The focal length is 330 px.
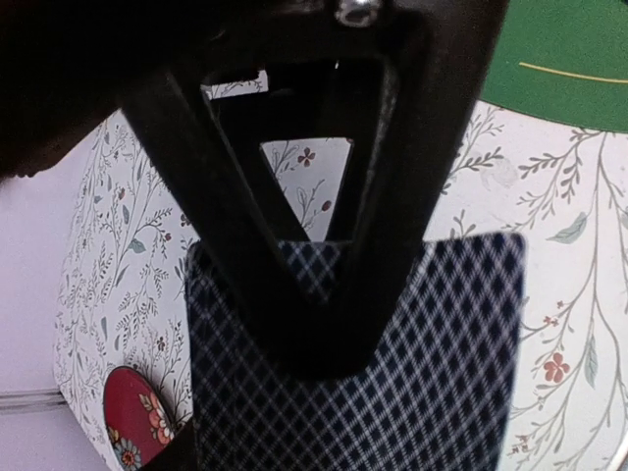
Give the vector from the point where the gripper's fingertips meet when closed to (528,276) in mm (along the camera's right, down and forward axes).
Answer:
(119, -27, 63)

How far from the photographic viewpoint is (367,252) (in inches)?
2.02

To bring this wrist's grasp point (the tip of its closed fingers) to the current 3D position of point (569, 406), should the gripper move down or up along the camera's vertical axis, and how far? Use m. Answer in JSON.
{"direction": "down", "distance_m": 0.046}

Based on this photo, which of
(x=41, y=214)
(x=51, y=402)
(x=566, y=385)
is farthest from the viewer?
(x=51, y=402)

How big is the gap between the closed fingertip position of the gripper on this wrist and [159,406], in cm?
26.5

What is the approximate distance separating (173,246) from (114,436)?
260 millimetres

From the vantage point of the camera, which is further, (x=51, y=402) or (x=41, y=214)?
(x=51, y=402)

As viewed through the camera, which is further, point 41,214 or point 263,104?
point 41,214

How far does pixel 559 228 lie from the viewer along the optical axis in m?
0.151

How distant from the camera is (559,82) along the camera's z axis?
0.155m

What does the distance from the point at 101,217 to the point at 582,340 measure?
52.2cm

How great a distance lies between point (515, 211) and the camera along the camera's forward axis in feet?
0.542

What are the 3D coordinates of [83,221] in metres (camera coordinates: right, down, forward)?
(-0.353, -0.015, 0.438)

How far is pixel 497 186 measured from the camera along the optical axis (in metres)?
0.172

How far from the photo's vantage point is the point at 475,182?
0.589 ft

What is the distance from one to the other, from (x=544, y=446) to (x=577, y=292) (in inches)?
3.58

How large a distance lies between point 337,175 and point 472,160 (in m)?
0.091

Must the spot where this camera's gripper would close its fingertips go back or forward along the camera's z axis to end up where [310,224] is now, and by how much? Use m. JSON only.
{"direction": "forward", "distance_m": 0.138}

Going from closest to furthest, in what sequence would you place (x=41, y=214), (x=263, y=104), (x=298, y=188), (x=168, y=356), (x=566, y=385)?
1. (x=263, y=104)
2. (x=566, y=385)
3. (x=298, y=188)
4. (x=168, y=356)
5. (x=41, y=214)

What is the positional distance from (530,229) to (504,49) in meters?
0.121

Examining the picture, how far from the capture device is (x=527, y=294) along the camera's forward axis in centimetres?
15.5

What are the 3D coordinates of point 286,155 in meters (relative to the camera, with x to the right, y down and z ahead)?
(-0.019, -0.058, 0.252)

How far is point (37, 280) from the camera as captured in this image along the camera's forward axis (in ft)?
1.424

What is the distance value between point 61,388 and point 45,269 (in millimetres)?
220

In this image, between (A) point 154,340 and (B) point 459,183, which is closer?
(B) point 459,183

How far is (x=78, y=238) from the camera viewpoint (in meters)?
0.440

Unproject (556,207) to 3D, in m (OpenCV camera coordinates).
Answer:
(0.138, -0.013, 0.153)
